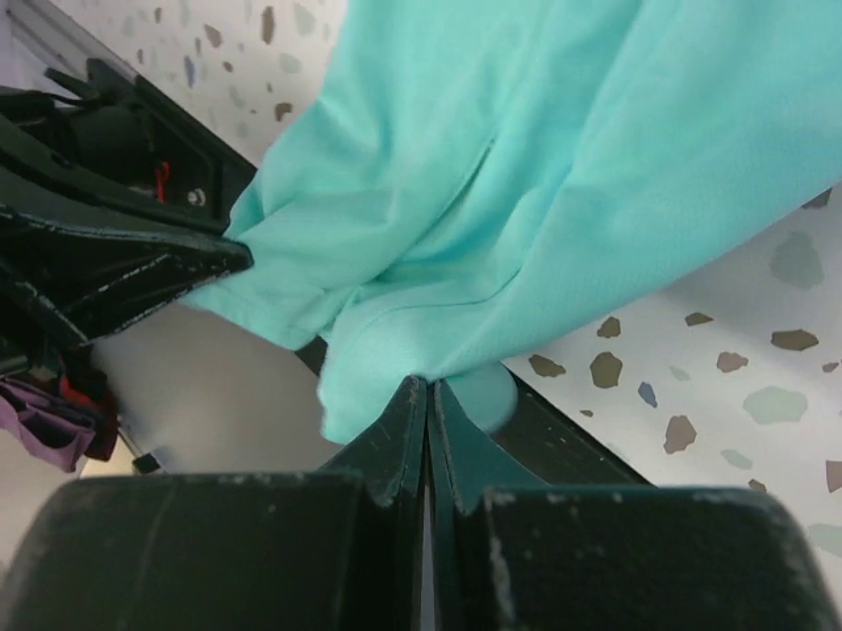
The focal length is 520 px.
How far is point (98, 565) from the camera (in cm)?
3.0
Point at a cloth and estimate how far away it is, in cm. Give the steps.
Position in the image: (504, 170)
Edges: (232, 220), (774, 220)
Apparent size = 774 - 232 = 542 px
Physical size ≈ 22.2 cm
Depth = focal length × physical size / apparent size = 520 × 22.2 / 542 = 21.3 cm
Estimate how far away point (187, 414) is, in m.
0.566
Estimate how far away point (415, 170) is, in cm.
22.8
